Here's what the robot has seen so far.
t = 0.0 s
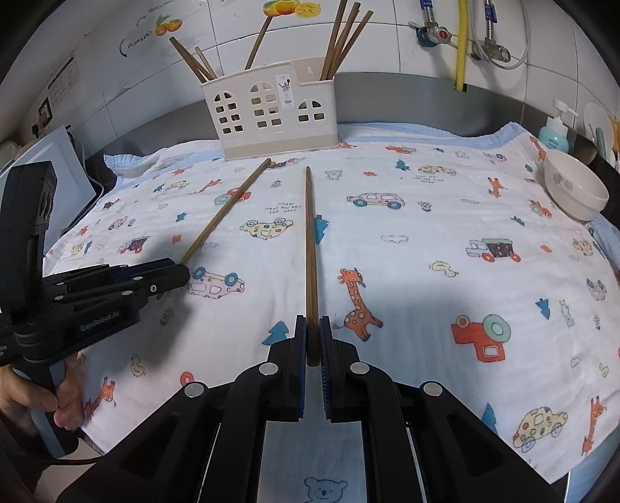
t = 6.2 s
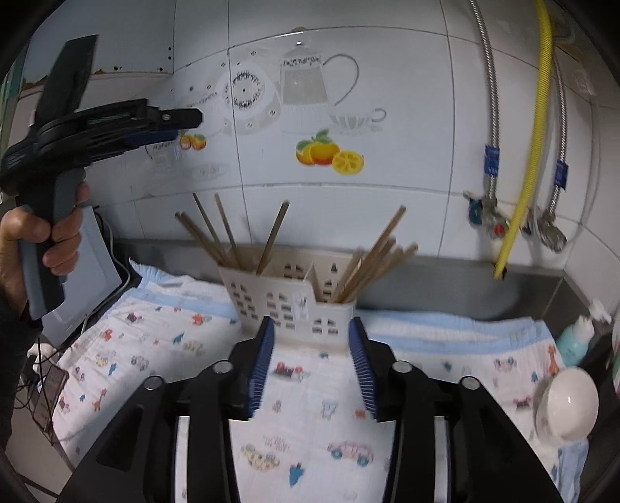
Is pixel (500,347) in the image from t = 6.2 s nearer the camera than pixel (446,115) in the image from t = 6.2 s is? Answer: No
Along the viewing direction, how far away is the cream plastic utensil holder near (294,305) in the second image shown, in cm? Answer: About 30.1 centimetres
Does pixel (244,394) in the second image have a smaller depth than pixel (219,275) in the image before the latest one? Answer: Yes
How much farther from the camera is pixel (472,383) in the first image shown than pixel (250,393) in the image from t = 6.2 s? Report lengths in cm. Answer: 2.3 centimetres
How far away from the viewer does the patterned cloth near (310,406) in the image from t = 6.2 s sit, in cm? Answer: About 27.2 centimetres
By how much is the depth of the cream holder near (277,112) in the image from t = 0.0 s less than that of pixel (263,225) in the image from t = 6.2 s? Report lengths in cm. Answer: 12.3 centimetres
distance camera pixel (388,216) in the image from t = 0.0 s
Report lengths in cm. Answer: About 20.1 centimetres
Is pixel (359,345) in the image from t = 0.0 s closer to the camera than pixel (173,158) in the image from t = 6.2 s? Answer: Yes
